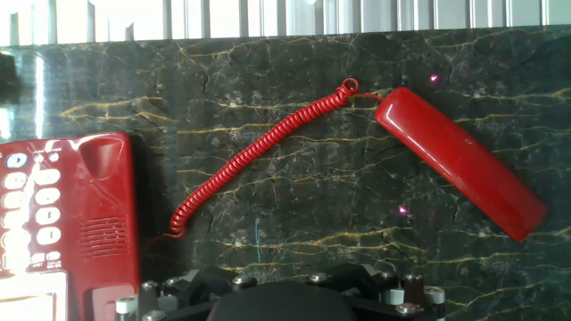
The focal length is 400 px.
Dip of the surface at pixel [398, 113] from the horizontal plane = 14°
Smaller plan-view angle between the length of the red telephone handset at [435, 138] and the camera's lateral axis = 41°
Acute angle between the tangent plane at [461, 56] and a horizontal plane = 0°
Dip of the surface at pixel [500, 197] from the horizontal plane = 9°
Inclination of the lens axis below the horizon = 89°
